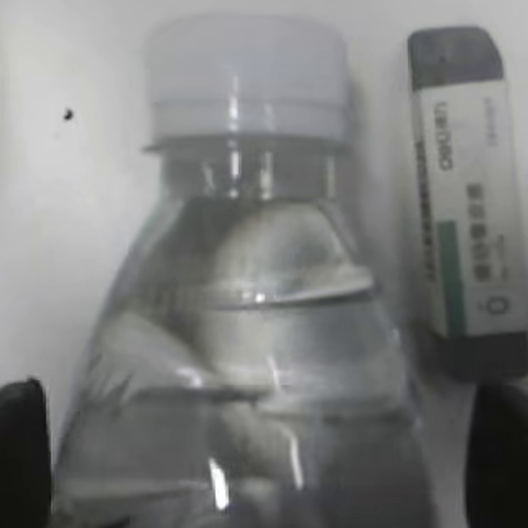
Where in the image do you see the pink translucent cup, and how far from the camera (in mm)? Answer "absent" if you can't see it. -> absent
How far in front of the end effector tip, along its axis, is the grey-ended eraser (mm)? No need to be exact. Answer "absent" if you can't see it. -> Approximately 39 mm
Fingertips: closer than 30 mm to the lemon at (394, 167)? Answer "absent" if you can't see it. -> absent
